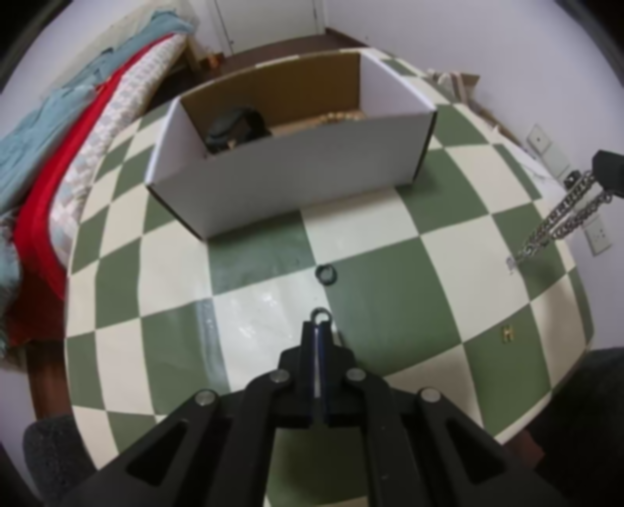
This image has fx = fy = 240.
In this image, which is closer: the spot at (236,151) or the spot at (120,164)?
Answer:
spot at (236,151)
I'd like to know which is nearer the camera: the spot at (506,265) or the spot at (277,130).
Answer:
spot at (506,265)
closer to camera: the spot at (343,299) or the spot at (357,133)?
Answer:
spot at (357,133)
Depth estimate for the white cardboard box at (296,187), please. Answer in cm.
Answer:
15.0
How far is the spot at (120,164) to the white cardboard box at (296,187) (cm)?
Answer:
30.6
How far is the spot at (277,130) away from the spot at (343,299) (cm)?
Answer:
17.7
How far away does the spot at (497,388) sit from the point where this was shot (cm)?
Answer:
11.2
